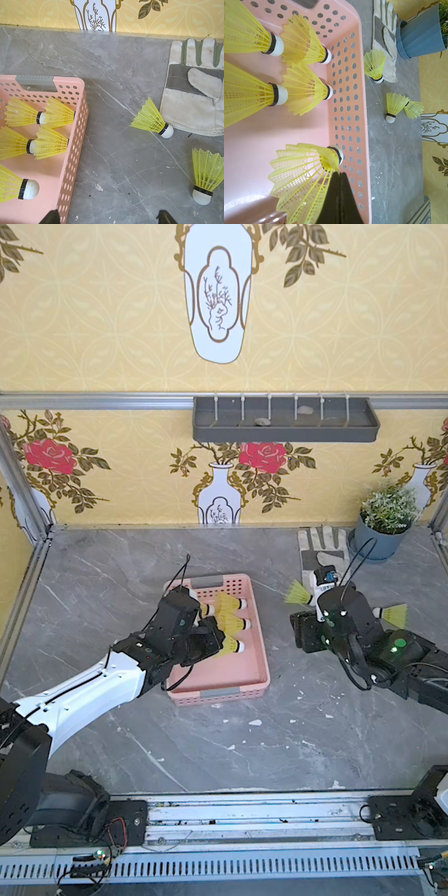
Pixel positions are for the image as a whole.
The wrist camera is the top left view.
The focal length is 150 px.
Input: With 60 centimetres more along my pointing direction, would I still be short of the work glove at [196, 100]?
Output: No
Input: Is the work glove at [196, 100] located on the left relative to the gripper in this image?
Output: No
